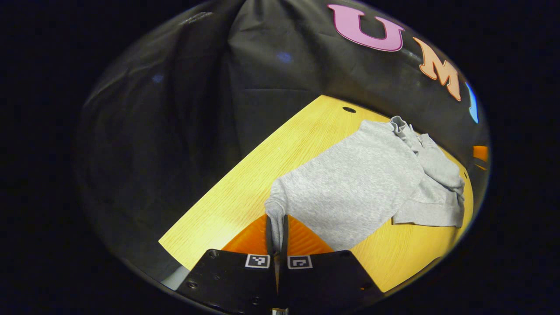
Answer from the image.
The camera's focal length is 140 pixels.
Give the 3D distance separating the spot at [241, 246] and the spot at [257, 153].
179mm

Give me the depth of the spot at [241, 246].
80mm

Please tell me the depth of the spot at [358, 144] as seen from the camera.
261mm

Report the depth difference of the spot at [285, 79] with respect to the spot at [257, 153].
259mm

Which one is closer to the lens, the spot at [275, 78] or the spot at [361, 178], in this image?
The spot at [361, 178]

If I'm looking through this camera, how far away is the spot at [202, 171]?
515mm

